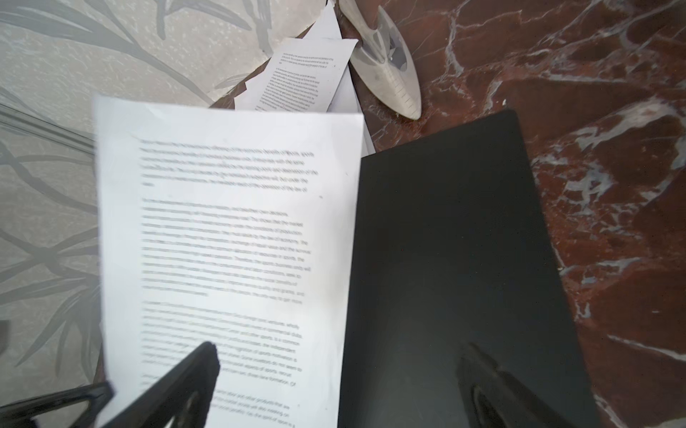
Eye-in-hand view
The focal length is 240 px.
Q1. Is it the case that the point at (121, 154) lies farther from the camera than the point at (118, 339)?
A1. No

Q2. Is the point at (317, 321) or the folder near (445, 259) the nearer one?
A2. The point at (317, 321)

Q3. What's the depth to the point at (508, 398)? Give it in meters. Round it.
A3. 0.07 m

